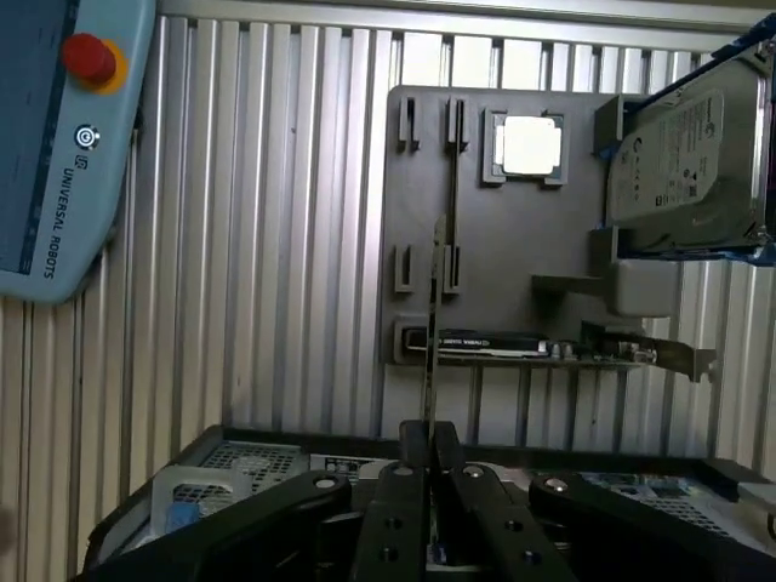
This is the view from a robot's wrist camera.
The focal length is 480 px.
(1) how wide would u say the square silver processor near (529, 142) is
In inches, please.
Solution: 1.9 inches
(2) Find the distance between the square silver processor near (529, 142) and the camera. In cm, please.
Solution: 35.4 centimeters
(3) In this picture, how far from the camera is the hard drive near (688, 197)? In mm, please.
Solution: 273 millimeters
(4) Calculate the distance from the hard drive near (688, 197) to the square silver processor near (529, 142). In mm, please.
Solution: 121 millimeters
